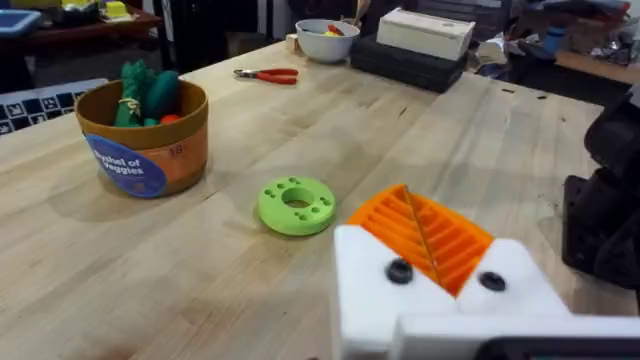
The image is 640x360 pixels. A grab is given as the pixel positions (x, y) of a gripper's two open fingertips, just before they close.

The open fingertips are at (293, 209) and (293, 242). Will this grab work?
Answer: Yes

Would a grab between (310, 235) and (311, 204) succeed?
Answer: No

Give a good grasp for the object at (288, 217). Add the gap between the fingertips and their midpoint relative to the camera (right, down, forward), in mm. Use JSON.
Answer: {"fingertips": [[289, 248], [293, 204]], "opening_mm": 70, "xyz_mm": [-28, 46, 402]}

